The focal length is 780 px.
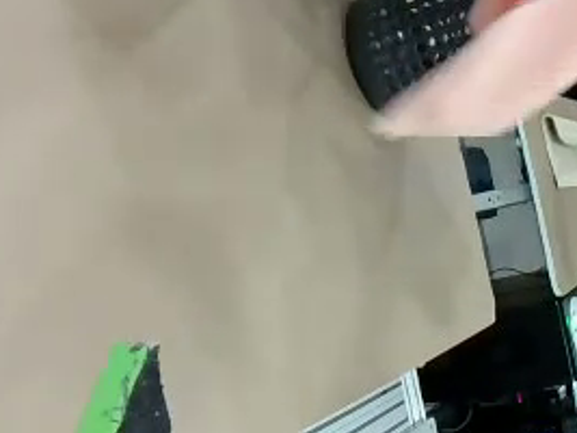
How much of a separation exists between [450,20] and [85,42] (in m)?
0.47

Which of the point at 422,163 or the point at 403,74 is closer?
the point at 403,74

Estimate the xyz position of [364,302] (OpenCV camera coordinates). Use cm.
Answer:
(8.7, 10.0, 91.1)

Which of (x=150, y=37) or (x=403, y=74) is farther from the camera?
(x=403, y=74)

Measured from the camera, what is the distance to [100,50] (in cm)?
62.8

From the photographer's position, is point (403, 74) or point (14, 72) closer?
point (14, 72)

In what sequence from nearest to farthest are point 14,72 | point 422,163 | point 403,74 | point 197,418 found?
1. point 14,72
2. point 197,418
3. point 403,74
4. point 422,163

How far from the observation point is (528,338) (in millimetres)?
2077

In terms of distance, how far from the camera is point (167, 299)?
25.25 inches

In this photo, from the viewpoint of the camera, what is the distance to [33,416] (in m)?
0.51

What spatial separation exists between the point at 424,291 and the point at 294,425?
36.1 centimetres

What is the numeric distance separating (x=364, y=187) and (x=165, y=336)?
410mm

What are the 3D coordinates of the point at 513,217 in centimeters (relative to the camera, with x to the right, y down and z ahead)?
(60.7, 0.8, 207.0)

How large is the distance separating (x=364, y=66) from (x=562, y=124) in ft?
5.10

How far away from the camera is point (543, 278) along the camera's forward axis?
203.3 cm

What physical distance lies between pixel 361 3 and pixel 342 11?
0.03 metres

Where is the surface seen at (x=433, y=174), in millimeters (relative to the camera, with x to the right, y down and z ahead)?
(217, -62, 1163)

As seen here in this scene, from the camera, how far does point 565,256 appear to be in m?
2.12

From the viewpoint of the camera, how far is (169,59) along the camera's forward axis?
0.70 meters

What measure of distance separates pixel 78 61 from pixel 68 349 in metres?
0.22

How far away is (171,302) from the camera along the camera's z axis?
0.65m

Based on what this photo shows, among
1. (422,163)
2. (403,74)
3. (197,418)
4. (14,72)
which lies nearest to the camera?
(14,72)

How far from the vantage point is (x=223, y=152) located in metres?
0.74
